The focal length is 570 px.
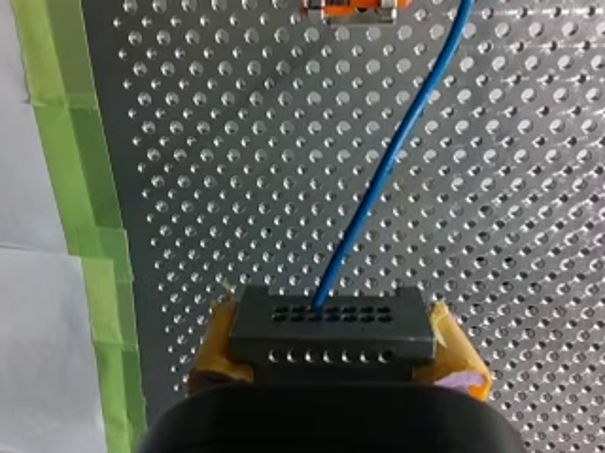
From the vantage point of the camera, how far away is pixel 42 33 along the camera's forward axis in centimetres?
40.1

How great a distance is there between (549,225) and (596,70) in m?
0.107

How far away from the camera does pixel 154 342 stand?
489 millimetres

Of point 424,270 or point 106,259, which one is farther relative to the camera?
point 106,259

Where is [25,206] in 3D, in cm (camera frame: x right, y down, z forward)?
(-21.7, -1.5, 45.7)

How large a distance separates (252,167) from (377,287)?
0.133 meters

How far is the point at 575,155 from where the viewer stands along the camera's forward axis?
37.7cm

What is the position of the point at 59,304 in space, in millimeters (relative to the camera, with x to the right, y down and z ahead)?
(-206, 67, 491)

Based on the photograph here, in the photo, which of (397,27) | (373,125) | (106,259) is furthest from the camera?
(106,259)

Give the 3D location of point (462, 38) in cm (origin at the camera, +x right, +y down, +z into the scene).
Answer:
(10.1, -11.9, 36.1)

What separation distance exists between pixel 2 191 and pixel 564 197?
420 millimetres

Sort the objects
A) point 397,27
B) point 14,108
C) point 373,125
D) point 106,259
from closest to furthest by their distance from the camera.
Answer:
point 397,27 < point 373,125 < point 14,108 < point 106,259

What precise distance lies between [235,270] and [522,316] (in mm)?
225

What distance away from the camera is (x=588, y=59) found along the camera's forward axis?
13.93 inches

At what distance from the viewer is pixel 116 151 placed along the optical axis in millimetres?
426

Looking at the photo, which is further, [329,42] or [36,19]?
[36,19]

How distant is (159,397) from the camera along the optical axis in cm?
51.2

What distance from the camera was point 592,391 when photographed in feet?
1.458

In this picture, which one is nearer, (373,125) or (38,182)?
(373,125)

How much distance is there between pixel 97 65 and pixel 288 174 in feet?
0.494

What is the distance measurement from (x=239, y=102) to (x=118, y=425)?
1.078 feet

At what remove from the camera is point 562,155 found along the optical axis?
378mm

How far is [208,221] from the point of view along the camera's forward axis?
437mm
